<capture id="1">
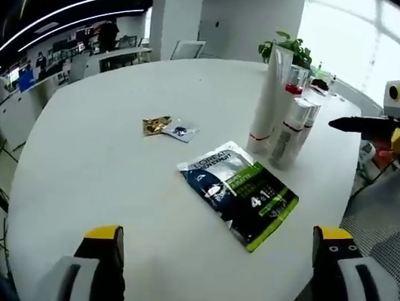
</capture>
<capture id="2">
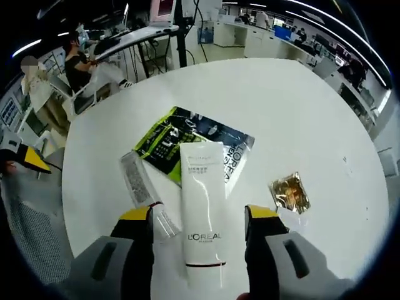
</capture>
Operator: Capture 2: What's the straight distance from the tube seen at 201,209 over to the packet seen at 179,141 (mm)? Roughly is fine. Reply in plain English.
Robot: Between the tube seen at 201,209 and the packet seen at 179,141, the distance is 108 millimetres.
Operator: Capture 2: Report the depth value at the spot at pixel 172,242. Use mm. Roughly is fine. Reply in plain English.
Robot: The distance from the camera to the spot at pixel 172,242 comes out to 129 millimetres.
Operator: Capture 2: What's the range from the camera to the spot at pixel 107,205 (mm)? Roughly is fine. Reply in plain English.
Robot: The spot at pixel 107,205 appears at a camera distance of 151 millimetres.
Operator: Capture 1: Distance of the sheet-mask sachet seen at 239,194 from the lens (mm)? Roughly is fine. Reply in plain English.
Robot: The camera depth at the sheet-mask sachet seen at 239,194 is 206 millimetres.
